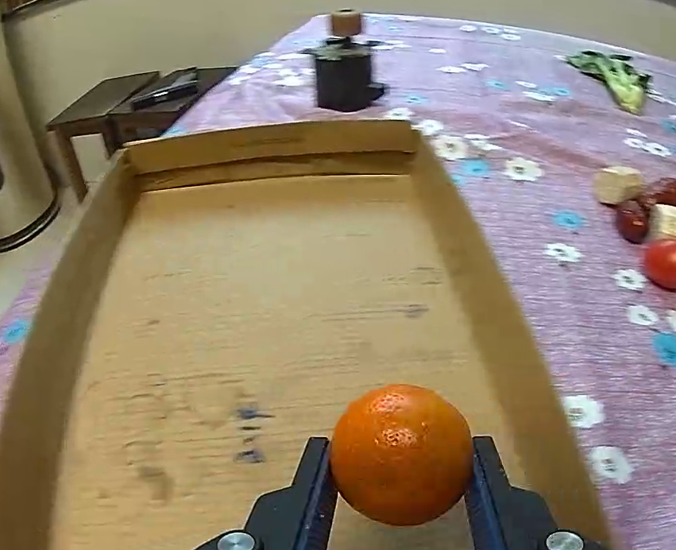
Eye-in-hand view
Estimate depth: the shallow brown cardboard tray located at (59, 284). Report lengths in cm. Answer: Around 21.4 cm
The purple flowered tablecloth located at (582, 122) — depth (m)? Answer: Around 0.410 m
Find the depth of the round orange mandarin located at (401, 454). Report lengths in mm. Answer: Around 99 mm
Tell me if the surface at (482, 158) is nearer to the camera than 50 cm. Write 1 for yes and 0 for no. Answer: 1
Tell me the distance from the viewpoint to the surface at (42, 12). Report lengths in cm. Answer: Around 142.8 cm
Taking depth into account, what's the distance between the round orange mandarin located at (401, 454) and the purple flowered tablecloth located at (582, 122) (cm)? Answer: Around 42.2 cm
